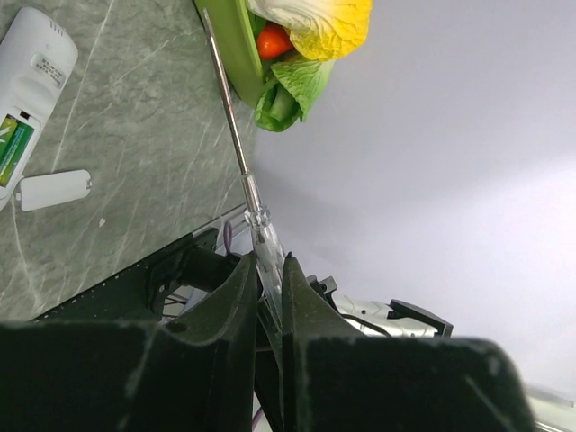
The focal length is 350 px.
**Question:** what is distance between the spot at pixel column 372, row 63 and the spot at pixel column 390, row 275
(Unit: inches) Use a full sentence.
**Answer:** The vector from the spot at pixel column 372, row 63 to the spot at pixel column 390, row 275 has a length of 17.3in.

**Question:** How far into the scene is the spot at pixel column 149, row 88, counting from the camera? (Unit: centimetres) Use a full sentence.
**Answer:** The distance between the lens and the spot at pixel column 149, row 88 is 37.6cm.

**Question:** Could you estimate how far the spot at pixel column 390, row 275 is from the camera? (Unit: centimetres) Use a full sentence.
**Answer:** The spot at pixel column 390, row 275 is at a depth of 77.1cm.

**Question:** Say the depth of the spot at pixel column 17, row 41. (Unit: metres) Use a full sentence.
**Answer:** From where the picture was taken, the spot at pixel column 17, row 41 is about 0.223m away.

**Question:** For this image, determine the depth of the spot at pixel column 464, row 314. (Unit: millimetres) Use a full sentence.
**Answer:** From where the picture was taken, the spot at pixel column 464, row 314 is about 740mm away.

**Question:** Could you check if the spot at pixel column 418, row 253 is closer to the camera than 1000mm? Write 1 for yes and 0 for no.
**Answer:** 1

